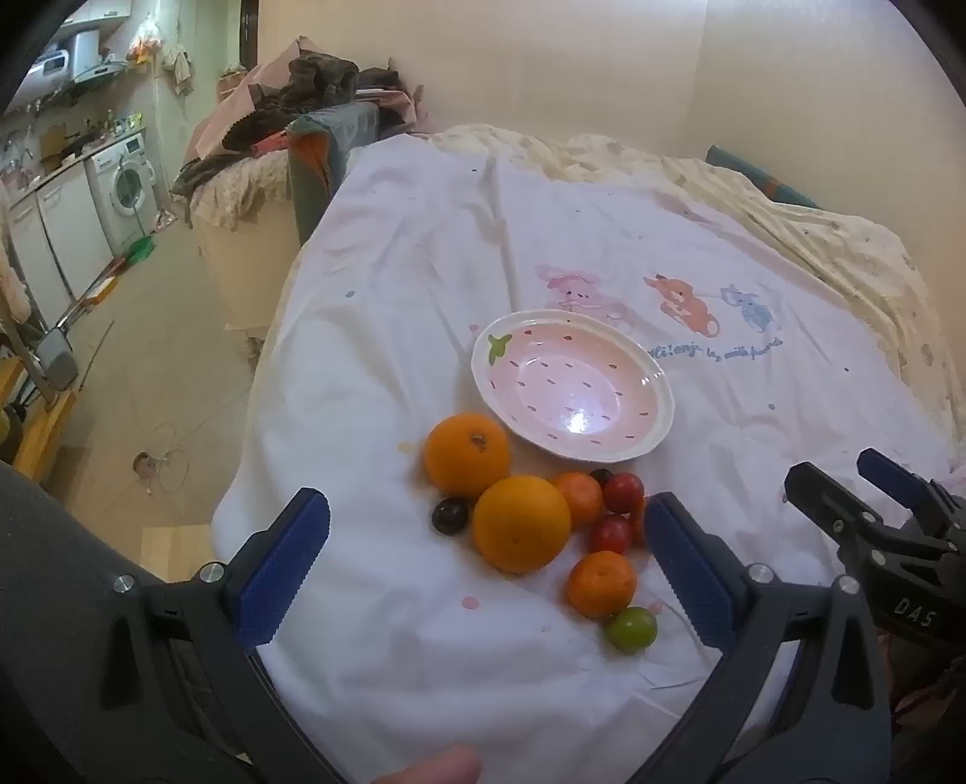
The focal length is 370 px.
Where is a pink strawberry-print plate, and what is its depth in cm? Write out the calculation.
Position in the image: (568, 382)
Endpoints: (478, 336), (666, 434)
Apparent span = √((666 − 478)² + (434 − 336)²) = 212 px
True span ≈ 19.8 cm
Distance from the camera = focal length × true span / apparent span = 370 × 19.8 / 212 = 34.6 cm
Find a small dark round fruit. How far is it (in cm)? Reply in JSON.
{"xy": [451, 515], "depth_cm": 23.5}
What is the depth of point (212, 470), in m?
0.725
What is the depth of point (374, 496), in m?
0.234
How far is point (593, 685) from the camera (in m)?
0.162
